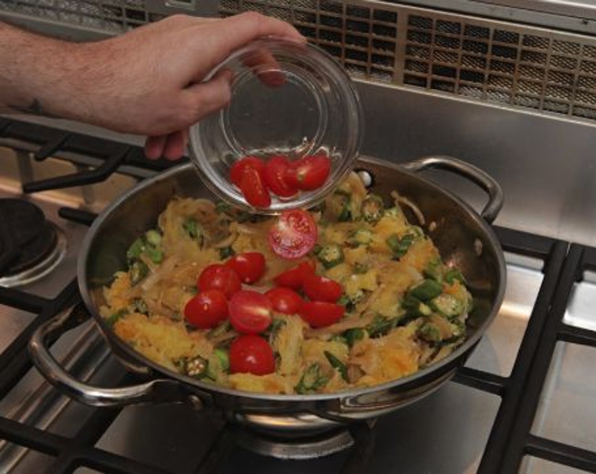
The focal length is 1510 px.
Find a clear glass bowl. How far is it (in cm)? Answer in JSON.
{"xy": [280, 117], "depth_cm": 107.2}
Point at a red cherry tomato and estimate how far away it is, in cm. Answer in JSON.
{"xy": [293, 233], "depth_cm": 101.8}
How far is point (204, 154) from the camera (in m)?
1.046
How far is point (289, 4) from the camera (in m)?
1.111
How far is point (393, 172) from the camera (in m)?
1.083
